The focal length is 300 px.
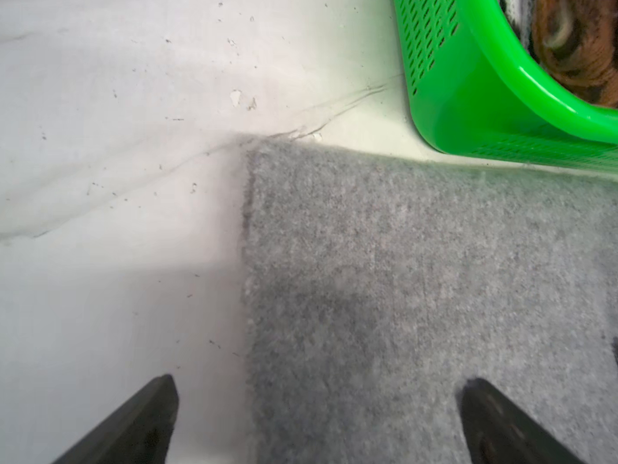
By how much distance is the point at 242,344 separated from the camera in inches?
6.07

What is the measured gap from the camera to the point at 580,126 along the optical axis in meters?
0.129

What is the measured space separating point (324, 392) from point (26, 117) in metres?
0.198

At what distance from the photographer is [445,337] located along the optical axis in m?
0.153

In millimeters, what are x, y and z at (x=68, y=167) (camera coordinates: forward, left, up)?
(156, 121, 30)

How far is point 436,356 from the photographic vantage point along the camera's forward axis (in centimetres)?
15.1

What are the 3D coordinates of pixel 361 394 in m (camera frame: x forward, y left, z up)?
(0.147, -0.026, -0.075)

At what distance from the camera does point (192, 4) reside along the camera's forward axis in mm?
196

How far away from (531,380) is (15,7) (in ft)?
1.127

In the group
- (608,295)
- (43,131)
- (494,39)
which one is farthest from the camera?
(608,295)

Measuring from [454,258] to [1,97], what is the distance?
0.251 metres

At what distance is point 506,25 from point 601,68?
0.075 m

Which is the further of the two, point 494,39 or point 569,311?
point 569,311

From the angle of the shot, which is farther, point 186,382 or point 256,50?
point 256,50

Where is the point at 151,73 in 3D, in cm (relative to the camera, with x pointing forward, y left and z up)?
(17.9, 9.2, 8.8)

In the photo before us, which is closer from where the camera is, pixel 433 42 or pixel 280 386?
pixel 280 386

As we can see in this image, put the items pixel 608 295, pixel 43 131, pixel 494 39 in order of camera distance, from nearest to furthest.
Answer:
1. pixel 494 39
2. pixel 43 131
3. pixel 608 295

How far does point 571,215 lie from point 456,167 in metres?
0.090

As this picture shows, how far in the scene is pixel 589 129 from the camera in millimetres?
129

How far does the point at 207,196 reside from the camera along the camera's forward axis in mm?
168

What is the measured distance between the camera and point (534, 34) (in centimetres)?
15.8

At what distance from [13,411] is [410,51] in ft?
0.905

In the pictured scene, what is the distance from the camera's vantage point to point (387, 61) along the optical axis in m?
0.227
